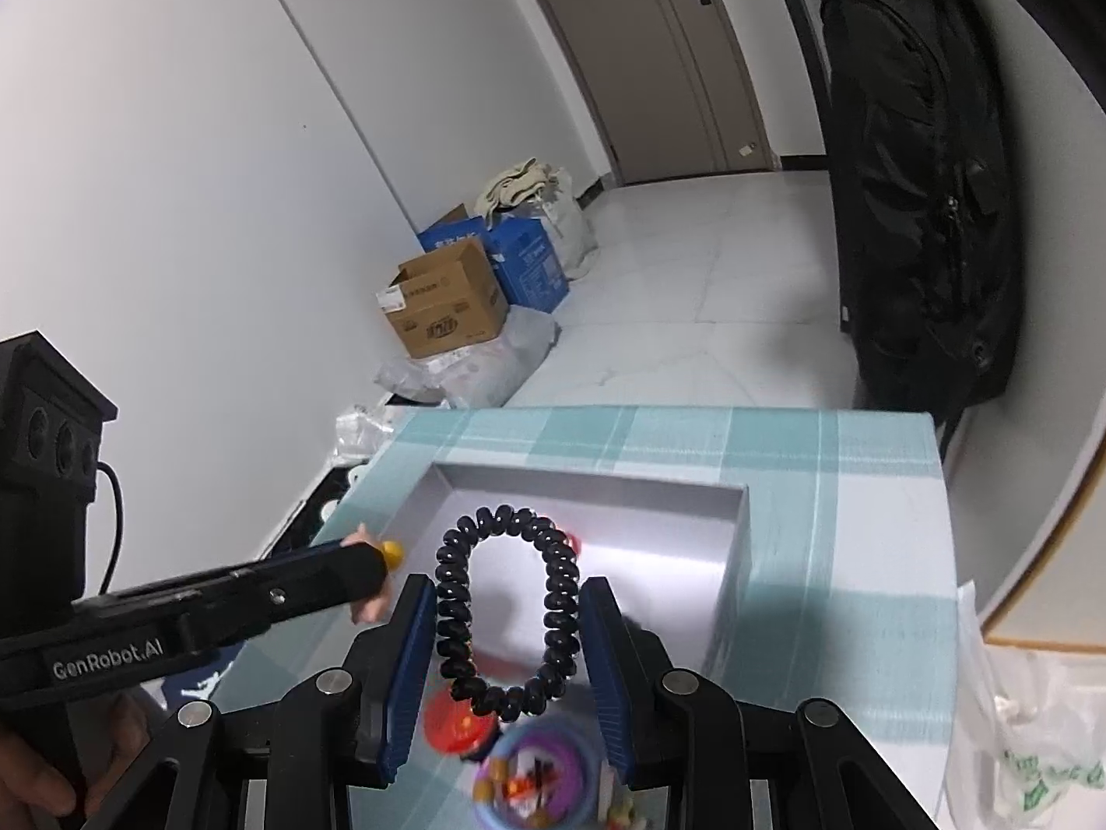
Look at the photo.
What distance is the cardboard box at pixel [443, 300] from the camera at? 1.115 m
Do you know how wide the cardboard box at pixel [443, 300] is? 0.293 m
